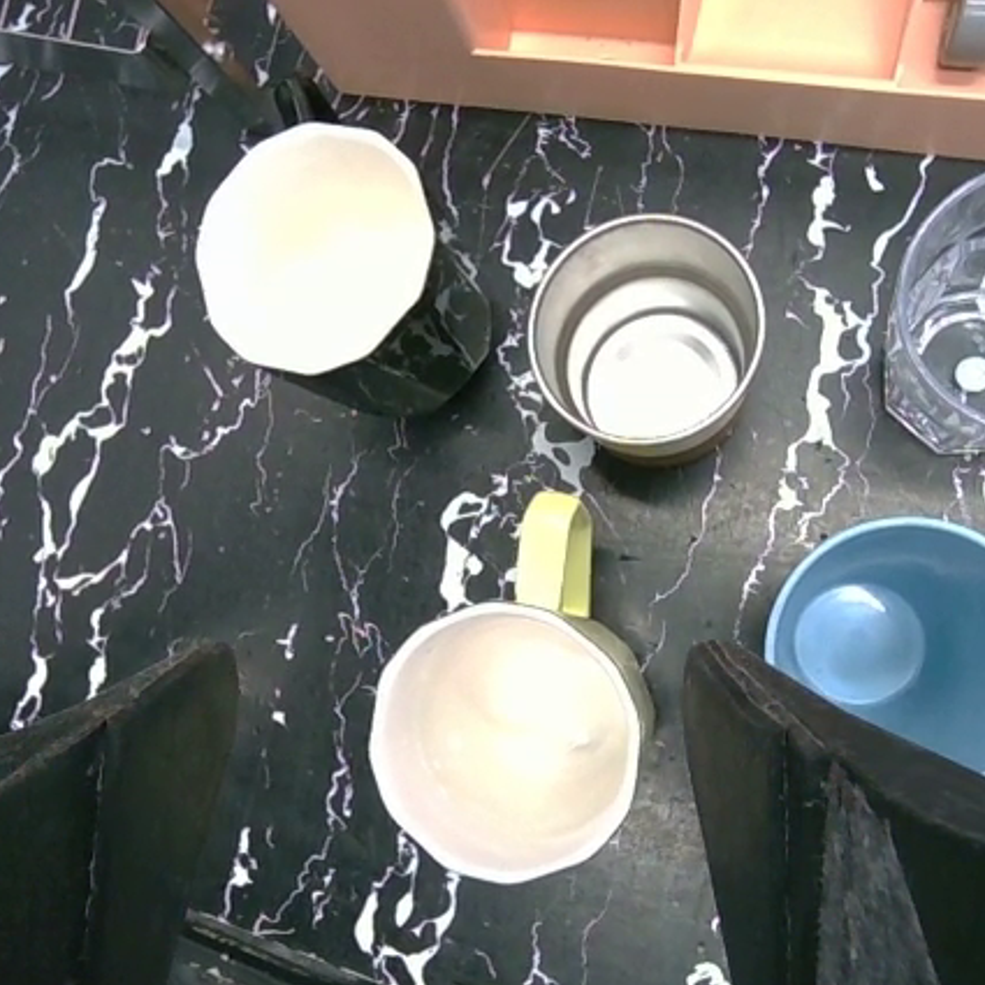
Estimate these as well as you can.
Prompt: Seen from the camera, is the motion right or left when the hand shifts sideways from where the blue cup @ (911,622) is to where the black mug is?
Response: Left.

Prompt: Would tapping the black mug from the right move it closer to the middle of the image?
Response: No.

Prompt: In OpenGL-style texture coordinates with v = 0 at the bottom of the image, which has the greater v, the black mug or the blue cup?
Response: The black mug.

